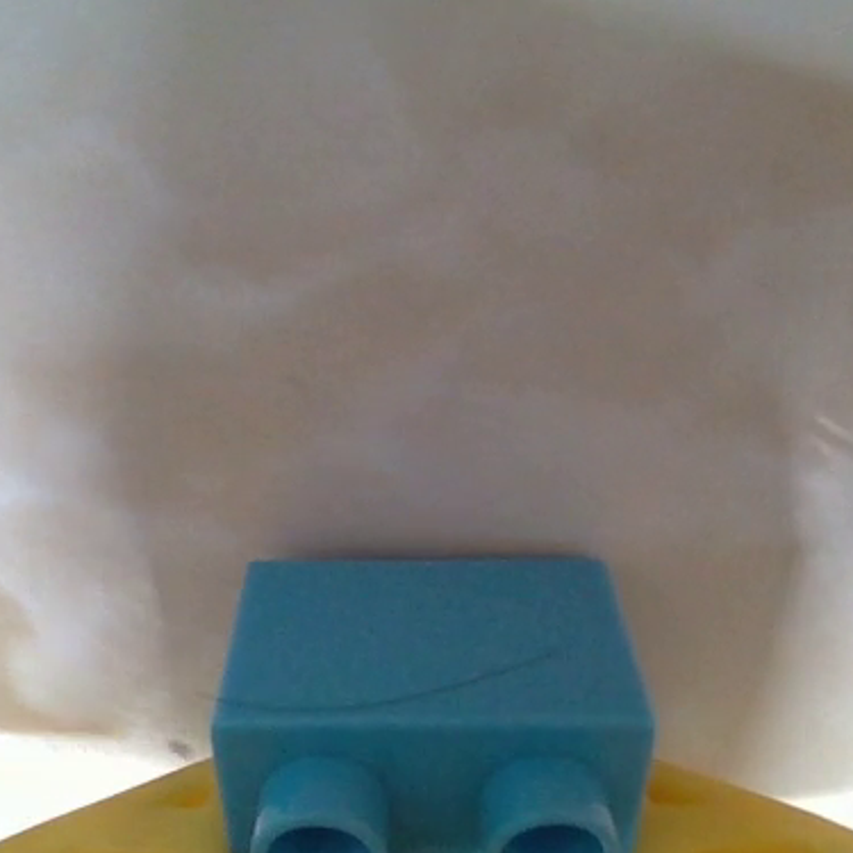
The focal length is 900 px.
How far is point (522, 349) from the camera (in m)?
0.071
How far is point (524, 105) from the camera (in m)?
0.062
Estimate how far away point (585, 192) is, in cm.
6.5
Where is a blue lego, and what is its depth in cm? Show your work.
Position in the image: (433, 724)
Edge pixels: (219, 779), (644, 779)
Apparent size = 644 - 219 = 425 px
True size ≈ 3.2 cm
Distance = focal length * true size / apparent size = 900 * 3.2 / 425 = 6.8 cm
